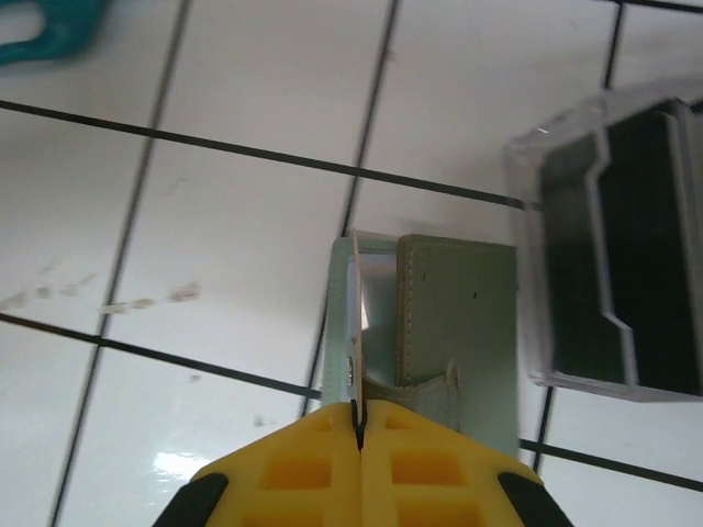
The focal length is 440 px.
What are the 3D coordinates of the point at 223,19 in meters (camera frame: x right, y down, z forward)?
(-0.061, -0.119, 0.206)

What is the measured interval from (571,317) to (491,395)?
76mm

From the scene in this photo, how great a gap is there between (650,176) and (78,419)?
24.8cm

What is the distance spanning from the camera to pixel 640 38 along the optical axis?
19.0 cm

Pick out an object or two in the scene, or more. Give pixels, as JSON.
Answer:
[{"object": "clear case", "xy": [621, 247]}, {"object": "card holder", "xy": [450, 318]}]

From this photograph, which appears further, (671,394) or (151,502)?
(151,502)

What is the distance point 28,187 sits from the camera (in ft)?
0.68

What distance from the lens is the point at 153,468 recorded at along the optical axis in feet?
0.63

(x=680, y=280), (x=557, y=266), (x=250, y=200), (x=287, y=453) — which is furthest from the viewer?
(x=250, y=200)

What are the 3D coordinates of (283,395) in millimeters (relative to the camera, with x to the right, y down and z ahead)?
(-29, 56, 190)

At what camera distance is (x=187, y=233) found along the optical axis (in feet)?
0.65

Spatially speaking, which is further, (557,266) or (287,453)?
(557,266)

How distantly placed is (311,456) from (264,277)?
0.13 m

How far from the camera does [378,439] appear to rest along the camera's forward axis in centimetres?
7.3

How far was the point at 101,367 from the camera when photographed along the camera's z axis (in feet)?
0.65

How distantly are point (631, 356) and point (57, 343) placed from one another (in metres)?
0.24

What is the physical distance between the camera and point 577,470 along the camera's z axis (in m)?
0.18

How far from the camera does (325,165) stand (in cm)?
19.7
